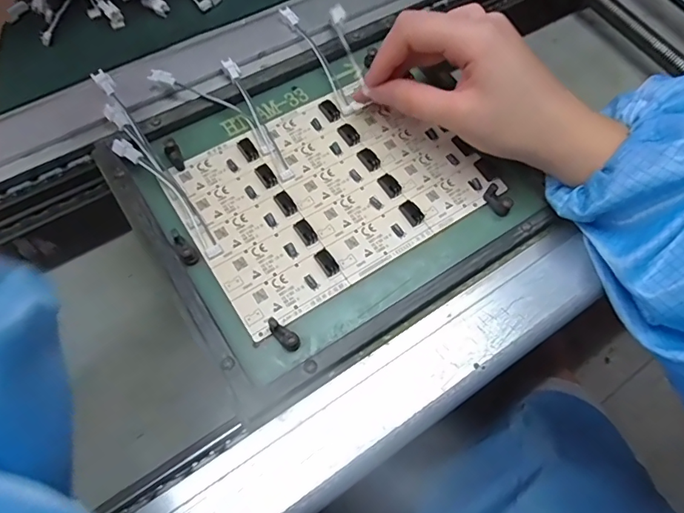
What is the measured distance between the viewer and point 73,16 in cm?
35.0

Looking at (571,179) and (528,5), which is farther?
(528,5)

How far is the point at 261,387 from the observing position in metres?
0.256

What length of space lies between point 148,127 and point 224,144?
0.048 metres

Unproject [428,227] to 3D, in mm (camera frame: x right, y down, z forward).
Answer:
(55, -19, 307)

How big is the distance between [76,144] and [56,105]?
5.5cm

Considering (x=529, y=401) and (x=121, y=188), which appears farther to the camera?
(x=529, y=401)

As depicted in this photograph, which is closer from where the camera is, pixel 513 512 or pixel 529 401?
pixel 513 512

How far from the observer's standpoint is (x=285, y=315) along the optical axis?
278 mm

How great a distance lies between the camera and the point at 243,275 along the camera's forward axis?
286 mm

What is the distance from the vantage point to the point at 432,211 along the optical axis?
31.2 centimetres

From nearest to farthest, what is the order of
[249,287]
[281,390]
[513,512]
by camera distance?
1. [281,390]
2. [249,287]
3. [513,512]

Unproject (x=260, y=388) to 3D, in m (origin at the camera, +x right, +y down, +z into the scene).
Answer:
(-0.044, 0.070, 0.256)

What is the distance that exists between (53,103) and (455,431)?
1.805 feet

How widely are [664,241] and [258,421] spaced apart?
9.09 inches

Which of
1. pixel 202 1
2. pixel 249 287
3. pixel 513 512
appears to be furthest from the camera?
pixel 513 512

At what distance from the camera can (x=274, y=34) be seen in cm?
35.2

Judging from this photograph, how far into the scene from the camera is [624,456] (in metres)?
0.517

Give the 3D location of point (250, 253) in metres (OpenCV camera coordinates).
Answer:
(-0.056, -0.002, 0.292)

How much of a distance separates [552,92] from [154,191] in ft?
0.801

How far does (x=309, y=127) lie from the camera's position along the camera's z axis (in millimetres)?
331

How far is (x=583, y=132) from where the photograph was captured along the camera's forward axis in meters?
0.268

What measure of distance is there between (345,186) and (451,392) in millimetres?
145
